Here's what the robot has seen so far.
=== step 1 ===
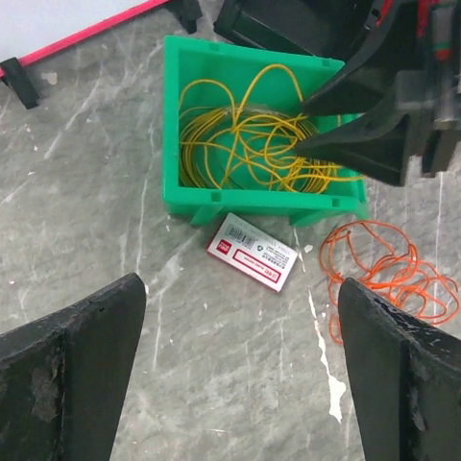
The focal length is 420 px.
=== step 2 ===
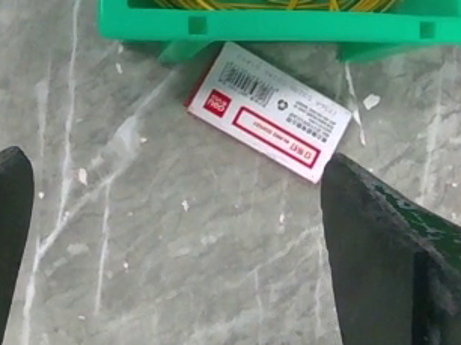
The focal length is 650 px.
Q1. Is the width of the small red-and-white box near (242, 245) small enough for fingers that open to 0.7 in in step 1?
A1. No.

